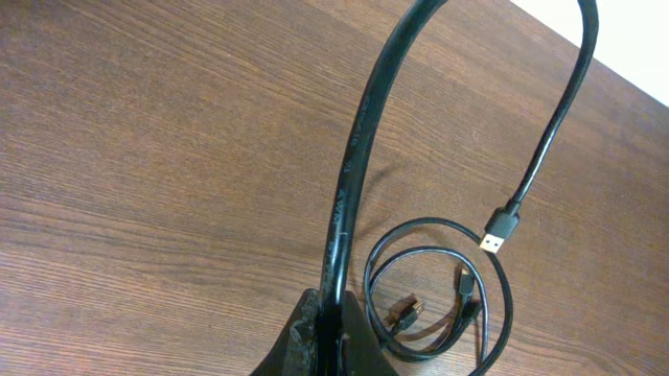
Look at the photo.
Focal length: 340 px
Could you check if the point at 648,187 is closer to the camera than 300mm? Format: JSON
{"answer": false}
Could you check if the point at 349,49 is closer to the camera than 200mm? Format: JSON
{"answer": false}
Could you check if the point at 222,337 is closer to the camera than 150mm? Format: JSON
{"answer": false}
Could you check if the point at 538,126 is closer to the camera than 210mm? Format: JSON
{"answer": false}
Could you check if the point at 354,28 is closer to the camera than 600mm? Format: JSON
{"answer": true}
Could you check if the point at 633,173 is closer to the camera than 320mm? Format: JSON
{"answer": false}
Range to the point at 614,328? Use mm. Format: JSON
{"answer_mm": 450}
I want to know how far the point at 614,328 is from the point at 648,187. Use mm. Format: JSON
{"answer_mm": 225}
